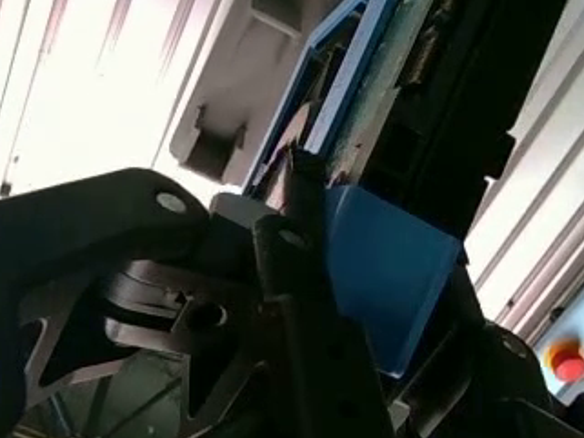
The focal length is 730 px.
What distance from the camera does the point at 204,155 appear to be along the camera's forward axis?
549 mm

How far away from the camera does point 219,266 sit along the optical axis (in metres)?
0.11

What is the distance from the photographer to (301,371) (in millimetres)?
83

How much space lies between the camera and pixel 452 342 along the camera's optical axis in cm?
12.7

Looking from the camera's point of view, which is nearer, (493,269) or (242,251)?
(242,251)

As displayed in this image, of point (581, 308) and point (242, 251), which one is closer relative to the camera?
point (242, 251)

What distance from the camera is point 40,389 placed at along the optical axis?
0.10 m

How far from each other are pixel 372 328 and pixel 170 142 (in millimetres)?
467

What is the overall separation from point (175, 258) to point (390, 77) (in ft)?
0.22

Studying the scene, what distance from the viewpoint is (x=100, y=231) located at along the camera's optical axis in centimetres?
9.8

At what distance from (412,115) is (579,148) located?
19.25 inches

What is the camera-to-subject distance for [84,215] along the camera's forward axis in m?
0.10

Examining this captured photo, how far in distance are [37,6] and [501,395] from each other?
0.50 m

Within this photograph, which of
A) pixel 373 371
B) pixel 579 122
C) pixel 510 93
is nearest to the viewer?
pixel 373 371

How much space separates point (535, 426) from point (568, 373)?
0.57 m

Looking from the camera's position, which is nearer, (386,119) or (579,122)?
(386,119)

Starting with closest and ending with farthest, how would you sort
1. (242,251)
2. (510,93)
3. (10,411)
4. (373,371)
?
(10,411), (373,371), (242,251), (510,93)

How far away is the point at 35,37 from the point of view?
20.95 inches

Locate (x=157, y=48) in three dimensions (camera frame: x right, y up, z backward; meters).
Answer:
(-0.097, 0.123, -0.536)

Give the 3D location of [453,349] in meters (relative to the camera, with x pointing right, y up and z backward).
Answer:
(0.029, -0.023, -0.126)

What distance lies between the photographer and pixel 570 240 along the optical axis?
61.8cm

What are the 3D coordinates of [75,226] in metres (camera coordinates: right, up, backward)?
(-0.028, -0.001, -0.097)

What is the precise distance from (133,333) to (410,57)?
0.247 feet
